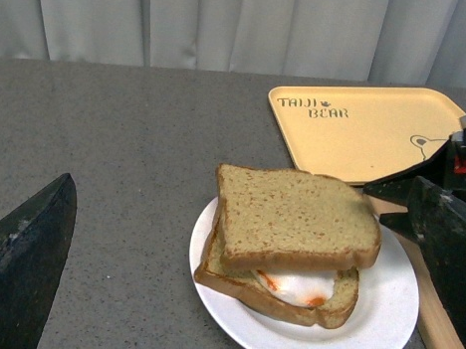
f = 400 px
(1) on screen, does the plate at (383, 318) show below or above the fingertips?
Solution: below
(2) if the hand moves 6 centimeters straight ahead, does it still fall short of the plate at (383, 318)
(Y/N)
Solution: Y
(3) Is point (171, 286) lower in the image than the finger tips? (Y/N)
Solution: Y
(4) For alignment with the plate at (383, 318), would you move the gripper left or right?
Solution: right
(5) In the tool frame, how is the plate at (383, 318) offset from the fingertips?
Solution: right 13.9 centimeters, down 24.0 centimeters, forward 11.8 centimeters
